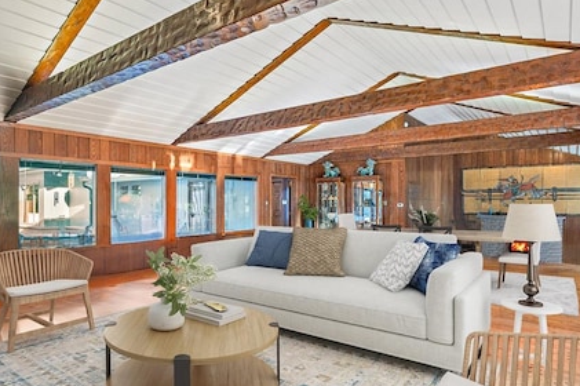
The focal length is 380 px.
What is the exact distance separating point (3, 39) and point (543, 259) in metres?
8.91

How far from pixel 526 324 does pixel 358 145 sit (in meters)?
4.93

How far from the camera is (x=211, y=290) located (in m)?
3.64

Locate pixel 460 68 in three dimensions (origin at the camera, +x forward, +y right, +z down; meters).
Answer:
(4.74, 2.09, -1.53)

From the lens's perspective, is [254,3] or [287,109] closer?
[254,3]

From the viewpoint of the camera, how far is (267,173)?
9317 mm

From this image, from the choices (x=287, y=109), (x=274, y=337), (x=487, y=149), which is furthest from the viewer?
(x=487, y=149)

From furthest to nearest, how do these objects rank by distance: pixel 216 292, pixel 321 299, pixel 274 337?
1. pixel 216 292
2. pixel 321 299
3. pixel 274 337

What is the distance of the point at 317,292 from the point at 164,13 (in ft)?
9.63

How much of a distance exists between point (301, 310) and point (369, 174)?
7.27 m

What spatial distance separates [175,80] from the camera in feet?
16.5

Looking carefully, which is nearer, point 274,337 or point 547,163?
point 274,337

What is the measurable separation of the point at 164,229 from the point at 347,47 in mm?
4440

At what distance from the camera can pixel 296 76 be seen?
18.7ft

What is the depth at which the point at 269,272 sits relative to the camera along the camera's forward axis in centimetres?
368

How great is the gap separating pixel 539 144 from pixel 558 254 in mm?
2173

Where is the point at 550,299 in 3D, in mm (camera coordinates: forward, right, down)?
(4476, 3035, 1250)

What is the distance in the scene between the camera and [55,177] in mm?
5592

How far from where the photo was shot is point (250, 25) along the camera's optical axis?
8.01 feet

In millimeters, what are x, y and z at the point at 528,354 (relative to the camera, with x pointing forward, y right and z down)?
(1489, 927, 632)

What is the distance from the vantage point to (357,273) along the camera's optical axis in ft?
11.4

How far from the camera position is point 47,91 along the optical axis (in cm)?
401

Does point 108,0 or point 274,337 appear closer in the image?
point 274,337
